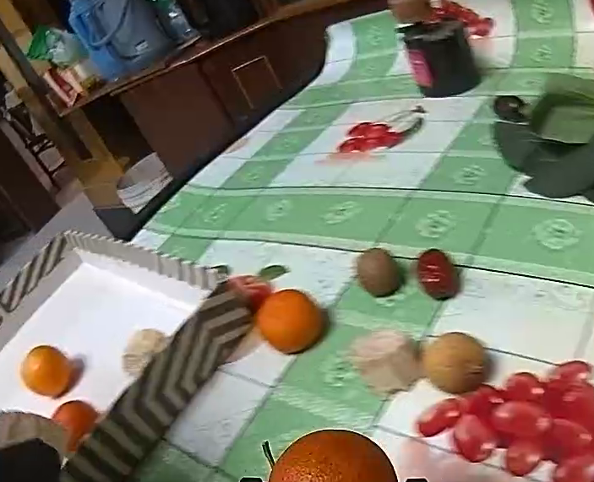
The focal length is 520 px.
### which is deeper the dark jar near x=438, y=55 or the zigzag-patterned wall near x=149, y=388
dark jar

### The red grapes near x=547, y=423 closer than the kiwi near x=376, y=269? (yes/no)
Yes

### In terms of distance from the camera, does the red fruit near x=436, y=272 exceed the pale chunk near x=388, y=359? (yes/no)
Yes

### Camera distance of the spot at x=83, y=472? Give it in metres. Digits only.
0.209

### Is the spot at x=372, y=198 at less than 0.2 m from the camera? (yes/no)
No

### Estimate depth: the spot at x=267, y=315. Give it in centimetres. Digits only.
24.7

